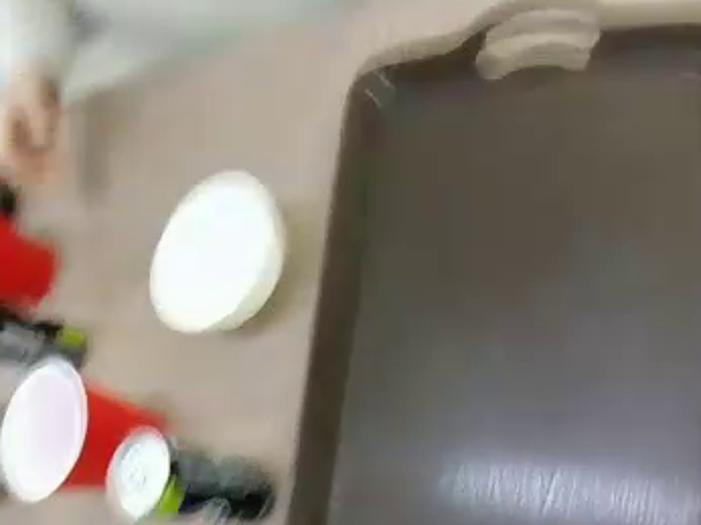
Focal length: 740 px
Judging by eye, the spot at (231, 390) is twenty-two inches from the camera.
The Euclidean distance from the spot at (355, 321) to the spot at (199, 136) measures ten inches.
In terms of distance to the camera, between the spot at (167, 459) and the spot at (418, 369) the larger belongs to the spot at (418, 369).
The range from the camera to the spot at (355, 321) is twenty inches.
Looking through the camera, the spot at (588, 37) is about nineteen inches away.
The distance from the spot at (568, 337) to the spot at (231, 390) is ten inches.
Judging by eye, the spot at (568, 337) is seventeen inches from the camera.
The camera is separated from the spot at (199, 136) by twenty-six inches.
